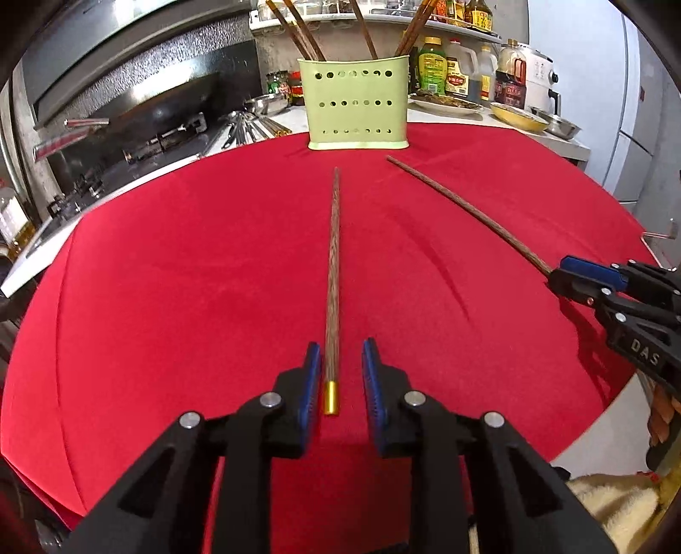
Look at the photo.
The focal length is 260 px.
[request] Give me the depth of the dark wok located at (170,107). [centimeters] Use a full sentence.
[reply] Seen from the camera, the dark wok located at (170,107) lies at a depth of 36.6 cm.
[request] Along the viewing direction, how far away is the spot at pixel (477,234), in centimeters? Use a full sentence.
[reply] In camera coordinates, the spot at pixel (477,234) has a depth of 18.8 cm.
[request] what's the real distance the spot at pixel (517,207) to the dark wok located at (170,107)
[centimeters] Use a full sentence.
[reply] The straight-line distance between the spot at pixel (517,207) and the dark wok located at (170,107) is 63.1 cm.
[request] Depth estimate for the spot at pixel (205,369), please. [centimeters] Use a full sentence.
[reply] Along the camera's viewing axis, the spot at pixel (205,369) is 12.9 cm out.
[request] Out of the spot at pixel (461,149) and the spot at pixel (517,207), which is closer in? Use a full sentence.
[reply] Of the spot at pixel (461,149) and the spot at pixel (517,207), the lower depth value goes to the spot at pixel (517,207).
[request] Depth-wise, which is further back, the spot at pixel (548,204) or the spot at pixel (448,449)? Use a full sentence.
[reply] Of the spot at pixel (548,204) and the spot at pixel (448,449), the more remote from the camera is the spot at pixel (548,204).
[request] From where this photo was taken, how far away is the spot at pixel (366,239), in centimeters? Use a full sentence.
[reply] In this image, the depth of the spot at pixel (366,239) is roughly 19.0 cm.
